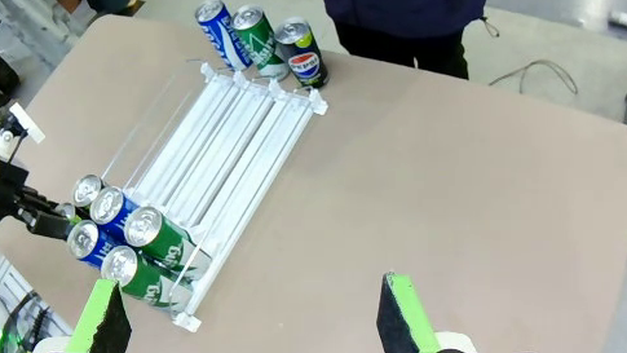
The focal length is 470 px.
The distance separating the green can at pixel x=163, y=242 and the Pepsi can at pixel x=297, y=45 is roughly 32.2 cm.
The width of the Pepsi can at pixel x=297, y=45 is 4.9 cm.
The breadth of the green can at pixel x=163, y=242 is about 5.0 cm.
